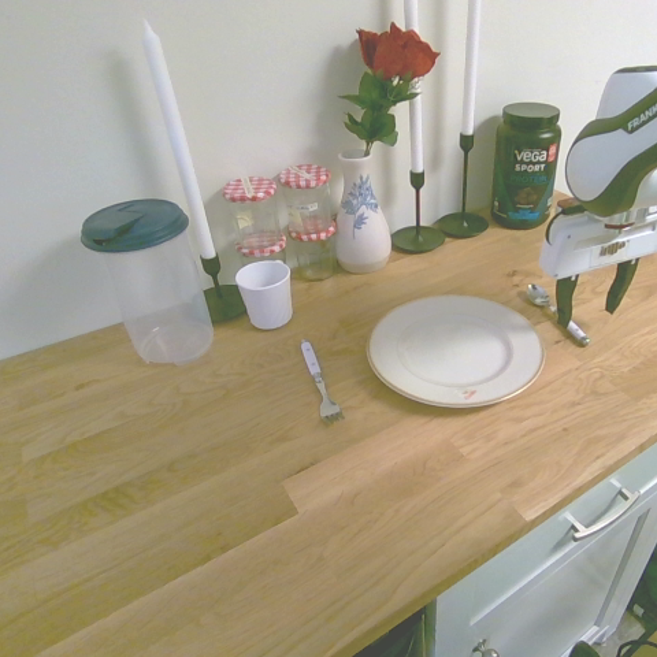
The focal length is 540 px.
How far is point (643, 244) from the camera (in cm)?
75.8
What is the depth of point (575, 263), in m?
0.724
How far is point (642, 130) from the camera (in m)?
0.492
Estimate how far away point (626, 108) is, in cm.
61.2
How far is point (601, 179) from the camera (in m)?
0.542
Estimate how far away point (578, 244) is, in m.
0.710
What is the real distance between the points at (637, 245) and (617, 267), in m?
0.050
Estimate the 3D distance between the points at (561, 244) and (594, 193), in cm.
14.3
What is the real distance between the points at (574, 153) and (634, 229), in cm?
22.2
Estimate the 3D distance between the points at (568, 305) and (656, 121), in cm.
33.4
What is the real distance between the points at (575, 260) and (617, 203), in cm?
17.8
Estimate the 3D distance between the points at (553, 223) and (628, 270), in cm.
17.5
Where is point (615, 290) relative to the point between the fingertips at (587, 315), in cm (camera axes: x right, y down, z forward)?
3.7, -3.7, -1.2
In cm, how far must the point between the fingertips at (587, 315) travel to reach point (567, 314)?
5.8
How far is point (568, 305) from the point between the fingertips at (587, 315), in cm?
6.6
